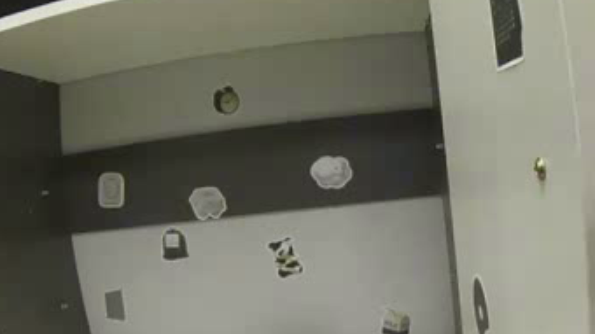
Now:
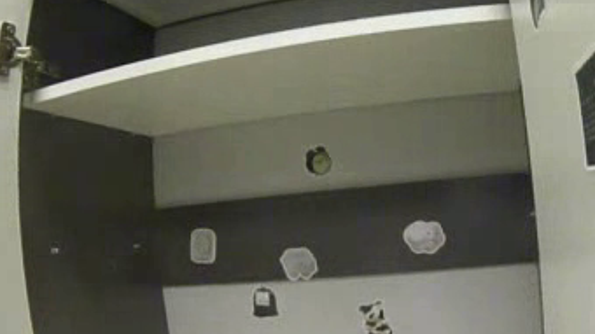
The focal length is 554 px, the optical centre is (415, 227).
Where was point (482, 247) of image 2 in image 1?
[389, 181]
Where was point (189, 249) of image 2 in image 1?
[98, 193]
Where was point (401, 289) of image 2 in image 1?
[310, 225]
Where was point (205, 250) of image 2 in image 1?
[114, 194]
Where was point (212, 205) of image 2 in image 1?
[120, 149]
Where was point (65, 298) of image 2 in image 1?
out of view
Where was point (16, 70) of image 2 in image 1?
out of view
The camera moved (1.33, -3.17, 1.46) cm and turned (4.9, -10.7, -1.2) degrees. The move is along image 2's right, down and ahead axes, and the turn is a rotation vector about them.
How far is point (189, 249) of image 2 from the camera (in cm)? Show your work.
In image 1: (98, 193)
Lens distortion: too large to triangulate
Depth ≈ 76.9 cm
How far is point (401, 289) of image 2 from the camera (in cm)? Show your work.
In image 1: (310, 225)
Lens distortion: too large to triangulate
Depth ≈ 74.3 cm
